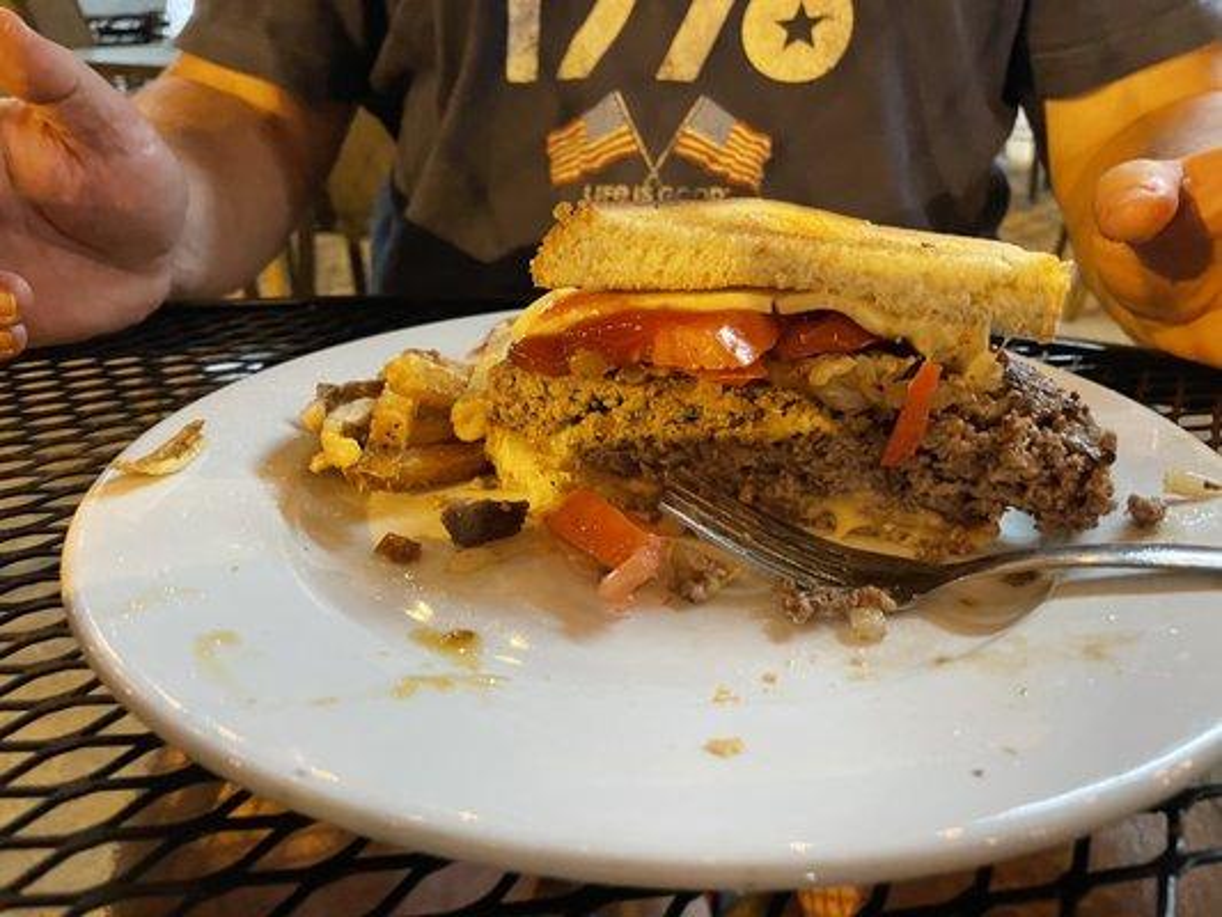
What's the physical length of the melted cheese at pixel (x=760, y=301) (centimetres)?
About 9.2cm.
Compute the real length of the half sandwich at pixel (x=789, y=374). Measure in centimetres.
About 12.9cm.
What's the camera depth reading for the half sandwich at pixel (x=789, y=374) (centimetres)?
About 35.8cm.
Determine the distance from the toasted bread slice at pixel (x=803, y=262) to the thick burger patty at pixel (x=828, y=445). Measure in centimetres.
About 3.8cm.
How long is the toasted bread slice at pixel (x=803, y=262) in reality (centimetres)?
About 10.6cm.
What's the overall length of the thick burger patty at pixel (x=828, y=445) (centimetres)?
About 12.8cm.
